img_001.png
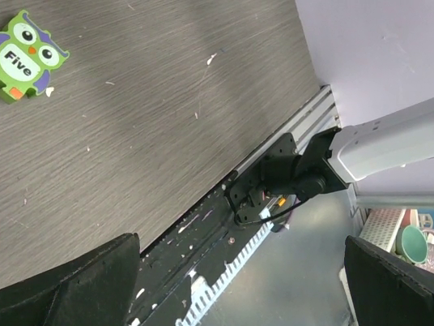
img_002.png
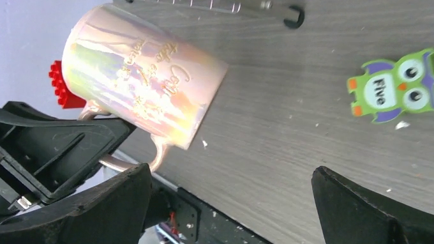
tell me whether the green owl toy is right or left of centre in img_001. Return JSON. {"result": "left"}
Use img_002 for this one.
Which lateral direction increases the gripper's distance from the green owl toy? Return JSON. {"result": "left"}
